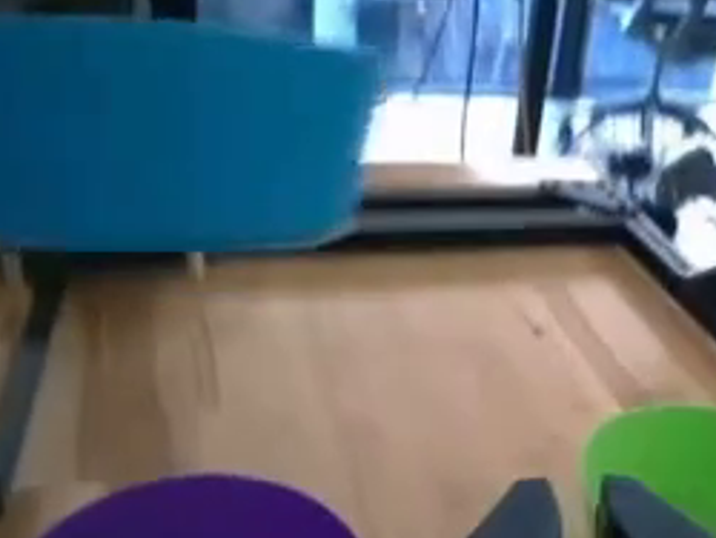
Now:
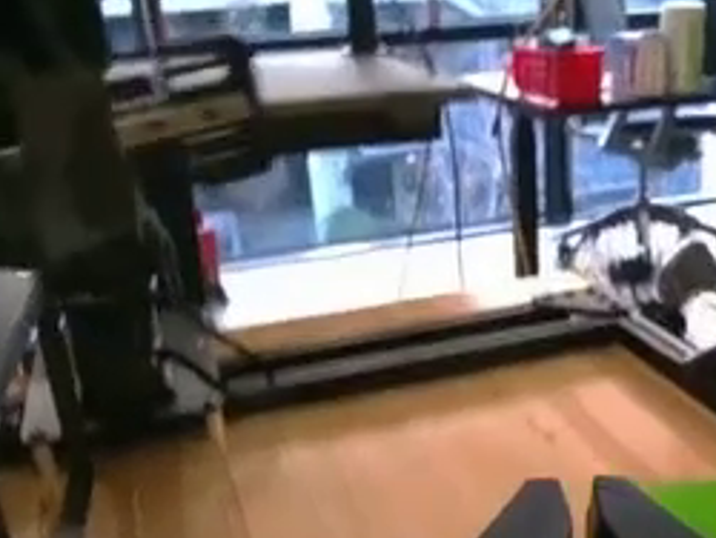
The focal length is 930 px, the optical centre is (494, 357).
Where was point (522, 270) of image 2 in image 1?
[521, 146]
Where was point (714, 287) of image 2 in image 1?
[712, 196]
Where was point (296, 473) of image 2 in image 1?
[273, 327]
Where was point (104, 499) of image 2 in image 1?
[71, 321]
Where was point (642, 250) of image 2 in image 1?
[644, 145]
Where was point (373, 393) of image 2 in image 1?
[363, 255]
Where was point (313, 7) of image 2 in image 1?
out of view
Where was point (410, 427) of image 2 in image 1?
[398, 298]
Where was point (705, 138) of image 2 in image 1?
out of view
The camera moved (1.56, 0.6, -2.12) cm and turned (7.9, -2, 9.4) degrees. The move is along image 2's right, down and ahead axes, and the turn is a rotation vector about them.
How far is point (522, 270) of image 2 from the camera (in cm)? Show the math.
Same point in image 1: (521, 146)
Lens distortion: small
Without the rotation = (521, 146) rotated by (-7.9, 2, -9.4) degrees = (529, 273)
Parallax in x = 529 − 522 = 7 px, too small to triangulate
Estimated depth ≈ 285.3 cm
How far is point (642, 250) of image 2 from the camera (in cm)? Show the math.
Same point in image 1: (644, 145)
Lens distortion: small
Without the rotation = (644, 145) rotated by (-7.9, 2, -9.4) degrees = (648, 252)
Parallax in x = 648 − 642 = 6 px, too small to triangulate
Estimated depth ≈ 319.3 cm
